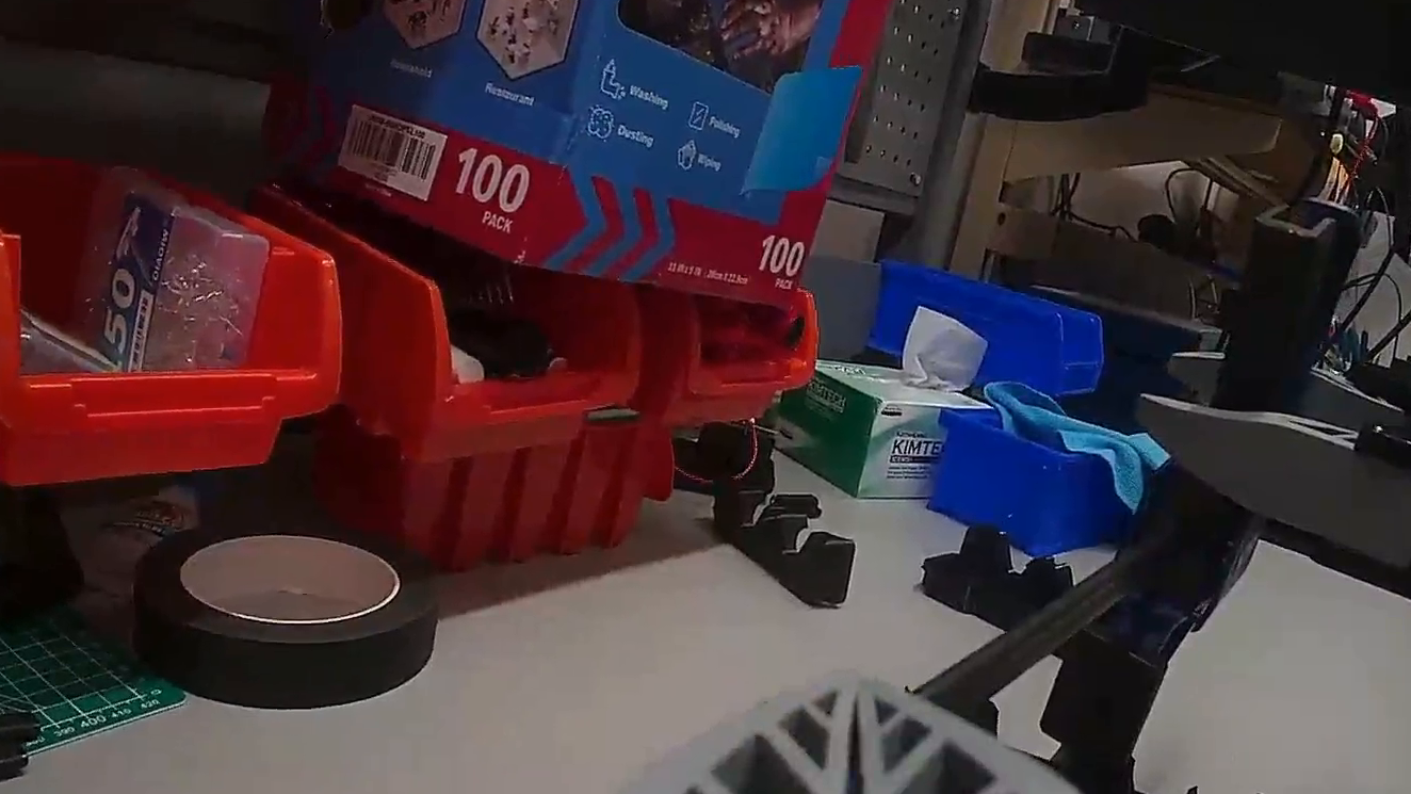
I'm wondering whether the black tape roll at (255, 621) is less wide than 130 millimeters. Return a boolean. true
